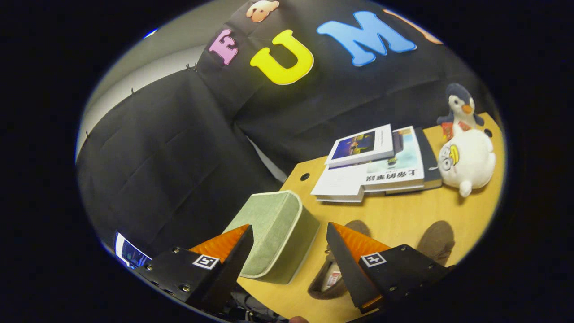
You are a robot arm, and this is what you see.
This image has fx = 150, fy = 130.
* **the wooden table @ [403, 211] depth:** 269 millimetres
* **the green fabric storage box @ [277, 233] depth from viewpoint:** 304 millimetres
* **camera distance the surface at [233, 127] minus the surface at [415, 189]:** 800 millimetres
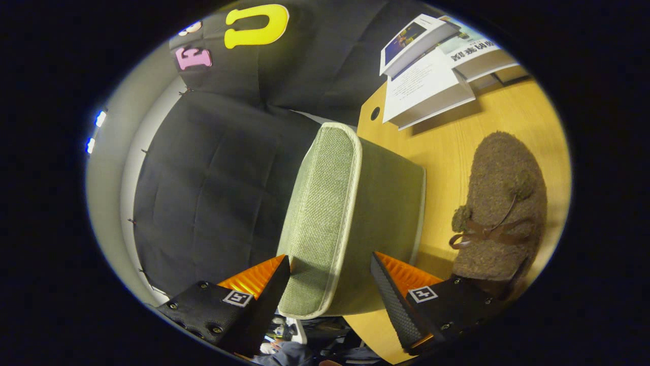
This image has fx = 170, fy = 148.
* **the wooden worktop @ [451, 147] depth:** 194 millimetres
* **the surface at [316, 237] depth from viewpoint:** 145 millimetres
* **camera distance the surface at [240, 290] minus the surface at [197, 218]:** -687 millimetres
